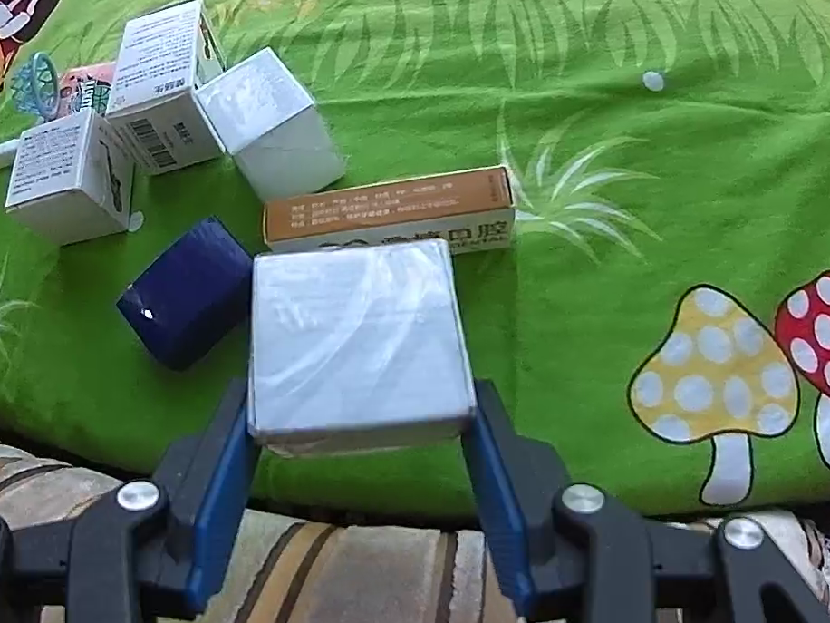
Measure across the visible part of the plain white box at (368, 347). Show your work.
Real span ~ 4.2 cm
Opposite edges: (251, 358), (463, 339)
Span in pixels = sqrt((463 - 251)**2 + (358 - 339)**2) = 213 px
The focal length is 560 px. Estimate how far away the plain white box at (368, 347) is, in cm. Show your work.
Depth = focal length * real span / span in pixels = 560 * 4.2 / 213 = 11.0 cm
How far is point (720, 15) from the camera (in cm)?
22.2
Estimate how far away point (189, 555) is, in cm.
6.9
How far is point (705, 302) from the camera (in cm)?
16.7
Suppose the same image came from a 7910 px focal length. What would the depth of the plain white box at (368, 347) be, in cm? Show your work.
Depth = focal length * real span / span in pixels = 7910 * 4.2 / 213 = 156.0 cm
